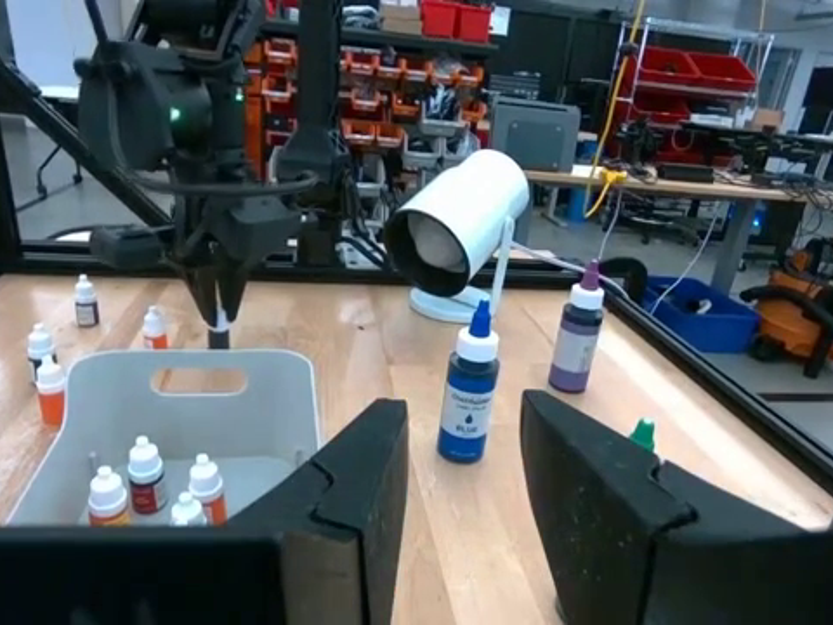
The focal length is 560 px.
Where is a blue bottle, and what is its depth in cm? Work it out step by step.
Location: (474, 365)
Edge pixels: (448, 377), (496, 385)
Size in pixels = sqrt((496 - 448)^2 + (385 - 377)^2) = 49 px
Real size ≈ 3.1 cm
Distance = focal length * real size / size in pixels = 560 * 3.1 / 49 = 35.4 cm
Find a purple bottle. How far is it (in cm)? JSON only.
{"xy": [583, 313], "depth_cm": 45.7}
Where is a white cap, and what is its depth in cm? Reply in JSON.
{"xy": [108, 492], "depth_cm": 28.6}
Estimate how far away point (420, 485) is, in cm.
35.9
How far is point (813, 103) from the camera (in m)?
3.574
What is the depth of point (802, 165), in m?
3.127
